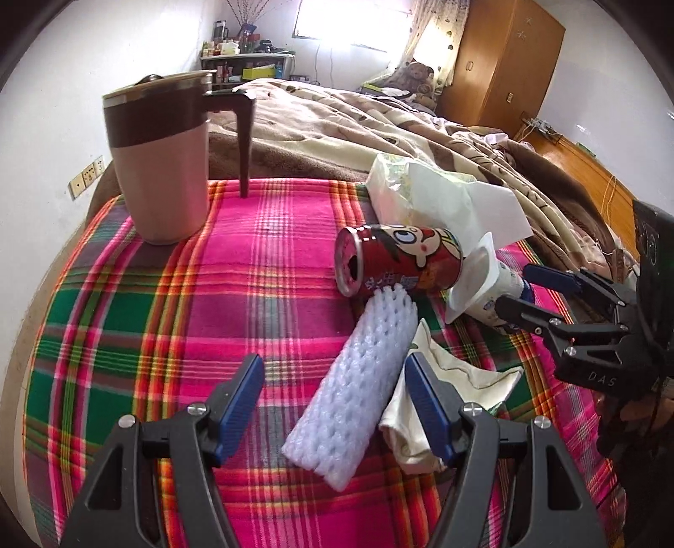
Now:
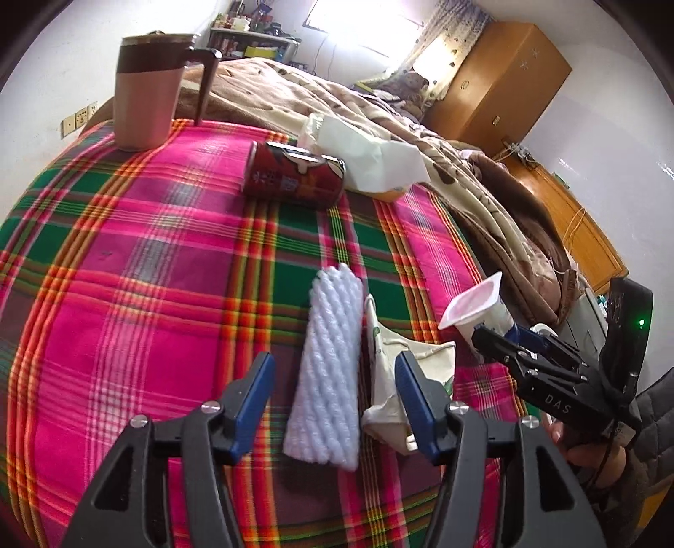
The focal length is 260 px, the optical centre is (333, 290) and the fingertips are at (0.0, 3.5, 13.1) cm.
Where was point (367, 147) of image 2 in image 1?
[458, 196]
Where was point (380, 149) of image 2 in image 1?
[467, 192]
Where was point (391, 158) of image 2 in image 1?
[481, 203]
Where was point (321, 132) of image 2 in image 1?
[413, 191]
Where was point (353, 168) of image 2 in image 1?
[454, 229]
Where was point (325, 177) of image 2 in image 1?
[445, 264]
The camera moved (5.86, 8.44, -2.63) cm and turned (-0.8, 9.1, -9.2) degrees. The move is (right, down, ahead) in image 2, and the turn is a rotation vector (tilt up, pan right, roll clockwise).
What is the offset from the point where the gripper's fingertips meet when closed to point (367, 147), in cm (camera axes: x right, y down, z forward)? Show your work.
Match in image 1: (458, 196)
Lens distortion: too large to triangulate
Depth: about 25.9 cm
Right of the camera: about 3.9 cm
Down from the camera: about -16.1 cm
From the fingertips = (right, down, depth) - fingertips = (3.9, -16.1, 25.9) - (0.0, 3.5, 13.1) = (3.9, -19.6, 12.8) cm
Between the fingers? no
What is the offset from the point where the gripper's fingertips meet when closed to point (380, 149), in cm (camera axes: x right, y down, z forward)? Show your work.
Match in image 1: (467, 192)
Lens distortion: too large to triangulate
Depth: about 26.7 cm
Right of the camera: about 5.5 cm
Down from the camera: about -16.5 cm
From the fingertips = (right, down, depth) - fingertips = (5.5, -16.5, 26.7) - (0.0, 3.5, 13.1) = (5.5, -20.0, 13.6) cm
Between the fingers? no
